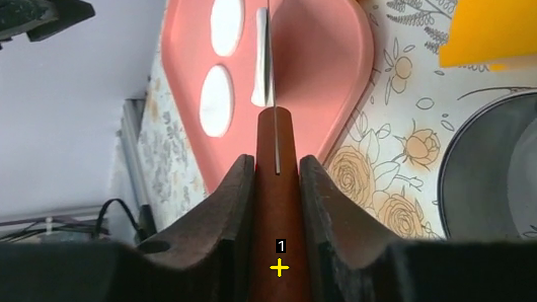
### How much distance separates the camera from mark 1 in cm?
About 9.7 cm

